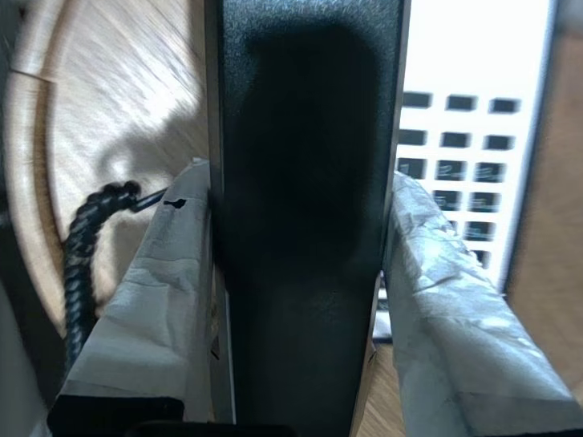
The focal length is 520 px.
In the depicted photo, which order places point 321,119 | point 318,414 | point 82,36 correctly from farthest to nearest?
point 82,36 > point 318,414 > point 321,119

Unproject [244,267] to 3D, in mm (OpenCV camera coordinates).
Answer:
(-13, 13, 136)

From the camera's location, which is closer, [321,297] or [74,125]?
[321,297]

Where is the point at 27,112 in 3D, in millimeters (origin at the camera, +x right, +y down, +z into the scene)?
(-153, -61, 289)

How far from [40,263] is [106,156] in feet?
0.237

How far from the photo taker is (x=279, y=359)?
0.149 m

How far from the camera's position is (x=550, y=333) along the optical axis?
12.46 inches

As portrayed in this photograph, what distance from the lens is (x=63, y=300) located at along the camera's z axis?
277 millimetres

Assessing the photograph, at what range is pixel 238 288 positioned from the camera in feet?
0.453

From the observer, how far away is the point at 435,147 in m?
0.263

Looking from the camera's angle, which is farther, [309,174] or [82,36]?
[82,36]

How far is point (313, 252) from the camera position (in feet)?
0.445

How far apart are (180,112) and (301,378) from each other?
0.624ft

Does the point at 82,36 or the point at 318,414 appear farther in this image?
the point at 82,36

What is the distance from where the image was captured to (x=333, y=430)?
16.1cm

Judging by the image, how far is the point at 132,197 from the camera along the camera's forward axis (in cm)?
28.7

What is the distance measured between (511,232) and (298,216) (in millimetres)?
189

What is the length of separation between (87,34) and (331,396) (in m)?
0.244

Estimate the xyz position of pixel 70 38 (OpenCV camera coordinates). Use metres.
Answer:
(-0.128, -0.104, 0.288)

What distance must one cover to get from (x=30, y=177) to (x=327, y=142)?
235 mm

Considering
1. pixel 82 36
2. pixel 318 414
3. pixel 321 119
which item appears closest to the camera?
pixel 321 119

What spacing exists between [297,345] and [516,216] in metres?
0.178

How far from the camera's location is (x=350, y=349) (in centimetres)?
15.0
